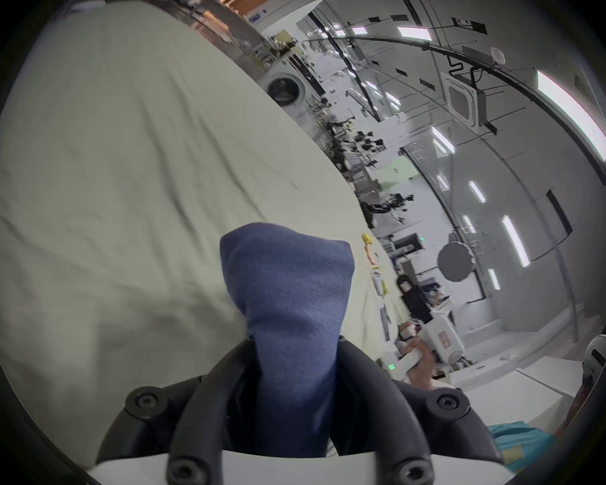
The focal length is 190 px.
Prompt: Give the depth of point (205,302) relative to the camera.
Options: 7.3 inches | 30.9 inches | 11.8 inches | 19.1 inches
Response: 7.3 inches

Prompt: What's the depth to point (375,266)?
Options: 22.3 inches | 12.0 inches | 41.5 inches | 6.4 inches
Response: 41.5 inches

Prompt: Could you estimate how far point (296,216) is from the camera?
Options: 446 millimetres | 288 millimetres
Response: 446 millimetres

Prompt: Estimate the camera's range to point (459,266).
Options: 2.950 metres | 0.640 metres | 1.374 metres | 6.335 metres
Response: 2.950 metres

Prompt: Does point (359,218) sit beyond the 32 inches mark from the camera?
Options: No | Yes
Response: Yes

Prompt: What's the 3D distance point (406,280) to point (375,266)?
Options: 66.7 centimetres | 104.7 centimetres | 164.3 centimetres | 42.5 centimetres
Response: 66.7 centimetres

